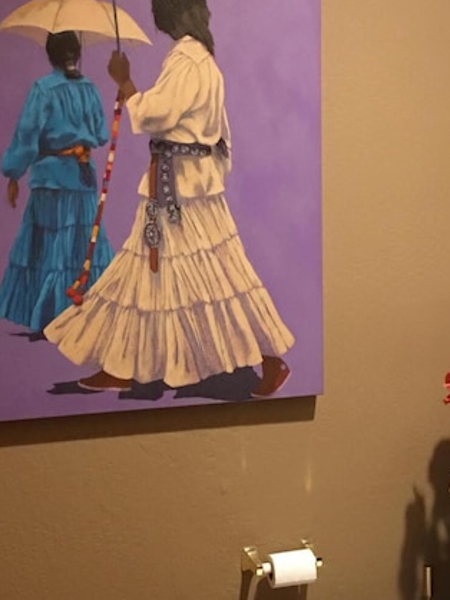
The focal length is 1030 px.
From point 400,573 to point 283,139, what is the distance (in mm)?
1060

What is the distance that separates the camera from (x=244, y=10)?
86.2 inches

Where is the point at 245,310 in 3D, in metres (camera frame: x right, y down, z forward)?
(0.05, 0.02, 2.24)

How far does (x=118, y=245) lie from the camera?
2.14 m

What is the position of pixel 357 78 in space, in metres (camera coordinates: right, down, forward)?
(0.29, -0.49, 2.32)

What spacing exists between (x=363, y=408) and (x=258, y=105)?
0.73 meters

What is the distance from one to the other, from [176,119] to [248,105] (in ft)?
0.53

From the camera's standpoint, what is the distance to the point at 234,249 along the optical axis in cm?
222

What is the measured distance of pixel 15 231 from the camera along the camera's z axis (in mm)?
2073

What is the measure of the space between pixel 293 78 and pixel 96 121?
439mm

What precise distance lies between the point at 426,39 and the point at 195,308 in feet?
2.66

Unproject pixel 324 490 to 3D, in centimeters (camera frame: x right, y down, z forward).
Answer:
(23, 44, 236)

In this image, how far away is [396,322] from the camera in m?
2.39

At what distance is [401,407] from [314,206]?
52 centimetres

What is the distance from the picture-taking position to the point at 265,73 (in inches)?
87.2

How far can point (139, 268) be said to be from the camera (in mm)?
2159

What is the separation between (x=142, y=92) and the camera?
2.14 m

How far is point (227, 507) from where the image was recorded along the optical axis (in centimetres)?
229
